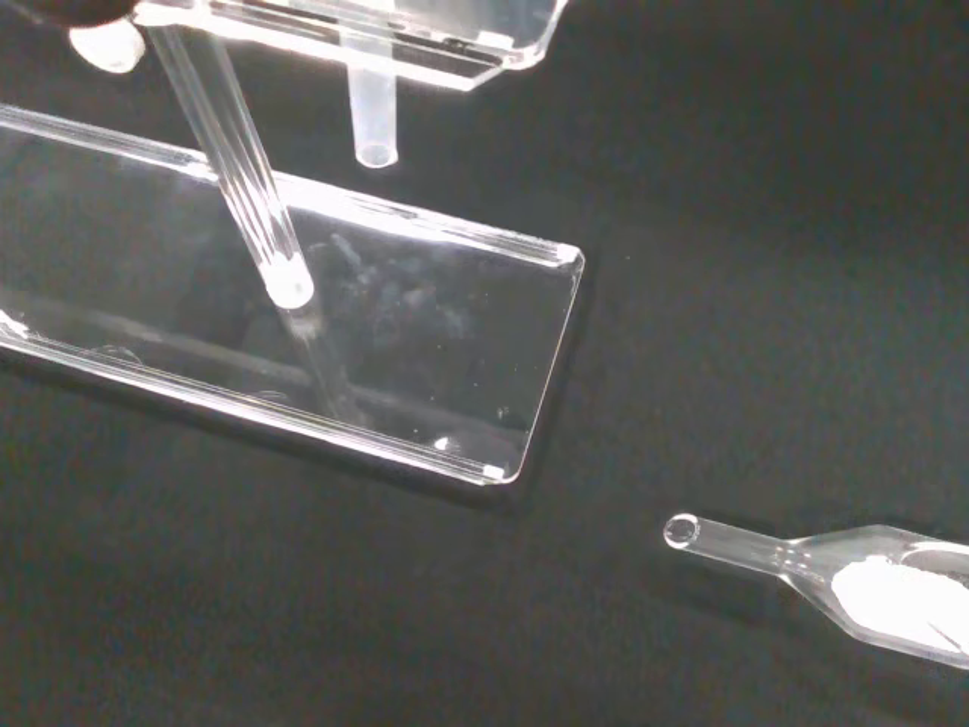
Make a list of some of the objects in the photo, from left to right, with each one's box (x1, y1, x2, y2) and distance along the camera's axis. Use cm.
1. clear rectangular tray: [0, 106, 584, 485], 33.4 cm
2. clear glass flask: [663, 513, 969, 668], 29.1 cm

